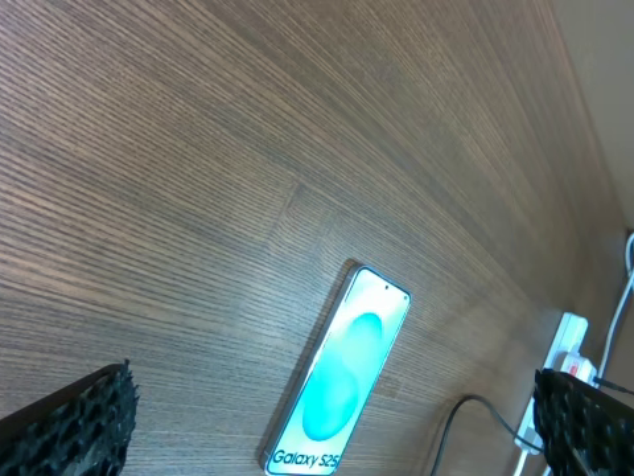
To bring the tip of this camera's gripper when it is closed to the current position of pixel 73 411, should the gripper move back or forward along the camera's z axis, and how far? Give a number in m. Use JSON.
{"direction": "back", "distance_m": 0.018}

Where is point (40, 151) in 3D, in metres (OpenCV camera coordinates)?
(-0.103, -0.032, 0.166)

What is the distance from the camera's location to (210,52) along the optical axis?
199 millimetres

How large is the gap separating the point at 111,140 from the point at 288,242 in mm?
106

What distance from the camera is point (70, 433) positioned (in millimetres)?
77

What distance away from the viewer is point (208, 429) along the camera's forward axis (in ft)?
0.79

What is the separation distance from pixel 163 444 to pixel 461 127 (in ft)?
0.98

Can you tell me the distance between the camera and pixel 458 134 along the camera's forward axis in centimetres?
33.9

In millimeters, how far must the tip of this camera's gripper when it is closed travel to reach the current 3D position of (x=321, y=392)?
201

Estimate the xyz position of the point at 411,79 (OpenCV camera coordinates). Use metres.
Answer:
(0.065, -0.108, 0.289)

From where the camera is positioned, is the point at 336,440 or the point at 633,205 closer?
the point at 336,440

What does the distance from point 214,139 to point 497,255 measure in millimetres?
324

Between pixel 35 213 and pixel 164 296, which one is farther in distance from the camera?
pixel 164 296

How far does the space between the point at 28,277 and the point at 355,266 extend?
0.599ft

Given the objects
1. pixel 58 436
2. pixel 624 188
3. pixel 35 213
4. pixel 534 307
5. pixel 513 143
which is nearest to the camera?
pixel 58 436

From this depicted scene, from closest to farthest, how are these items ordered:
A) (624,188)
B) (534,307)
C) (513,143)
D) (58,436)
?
(58,436)
(513,143)
(534,307)
(624,188)

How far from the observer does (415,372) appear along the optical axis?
368 millimetres

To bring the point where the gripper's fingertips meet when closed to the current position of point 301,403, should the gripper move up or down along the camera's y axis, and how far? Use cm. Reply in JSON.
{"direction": "down", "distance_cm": 7.3}

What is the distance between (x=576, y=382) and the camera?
0.08 metres

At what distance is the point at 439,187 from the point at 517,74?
145 mm

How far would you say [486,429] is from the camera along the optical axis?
1.634 ft

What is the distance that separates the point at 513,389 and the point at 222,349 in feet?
1.44

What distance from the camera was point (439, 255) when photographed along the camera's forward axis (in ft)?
1.16

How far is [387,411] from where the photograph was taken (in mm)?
352

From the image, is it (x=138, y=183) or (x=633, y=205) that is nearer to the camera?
(x=138, y=183)

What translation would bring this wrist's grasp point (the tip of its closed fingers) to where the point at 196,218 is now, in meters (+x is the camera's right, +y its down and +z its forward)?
(-0.063, -0.043, 0.116)

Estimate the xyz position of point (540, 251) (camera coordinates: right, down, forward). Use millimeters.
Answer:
(268, 17, 494)
